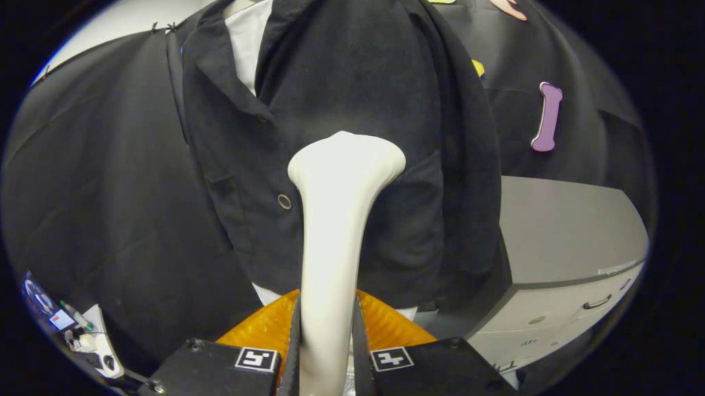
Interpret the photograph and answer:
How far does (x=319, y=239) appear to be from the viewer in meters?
0.124

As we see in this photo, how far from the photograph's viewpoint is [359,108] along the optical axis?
20.5 centimetres

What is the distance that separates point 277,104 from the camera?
0.725ft

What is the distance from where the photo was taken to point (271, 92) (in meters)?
0.219

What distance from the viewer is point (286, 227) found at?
279 millimetres

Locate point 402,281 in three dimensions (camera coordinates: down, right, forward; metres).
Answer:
(0.116, 0.064, 0.251)

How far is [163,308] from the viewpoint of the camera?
0.632m

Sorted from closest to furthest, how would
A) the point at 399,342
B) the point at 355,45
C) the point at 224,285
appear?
the point at 399,342
the point at 355,45
the point at 224,285

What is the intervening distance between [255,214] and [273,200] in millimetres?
50

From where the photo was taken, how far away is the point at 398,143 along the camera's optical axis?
0.210 m

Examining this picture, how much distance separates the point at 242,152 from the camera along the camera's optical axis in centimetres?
26.2

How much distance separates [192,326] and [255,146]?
1.253m

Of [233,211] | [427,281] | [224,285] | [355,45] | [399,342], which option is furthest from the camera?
[224,285]

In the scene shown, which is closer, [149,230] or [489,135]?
[489,135]

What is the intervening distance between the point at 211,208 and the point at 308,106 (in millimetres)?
313

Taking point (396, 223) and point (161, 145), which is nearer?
point (396, 223)

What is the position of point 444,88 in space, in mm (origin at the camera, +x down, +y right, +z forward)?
(-142, 108, 206)

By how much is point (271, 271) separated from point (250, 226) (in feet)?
0.292

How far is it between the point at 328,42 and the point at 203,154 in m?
0.273

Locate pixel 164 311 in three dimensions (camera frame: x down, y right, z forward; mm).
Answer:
(650, -907, 629)

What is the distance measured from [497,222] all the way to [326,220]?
0.694ft

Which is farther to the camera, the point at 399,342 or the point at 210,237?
the point at 210,237

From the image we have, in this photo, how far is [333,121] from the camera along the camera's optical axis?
215mm
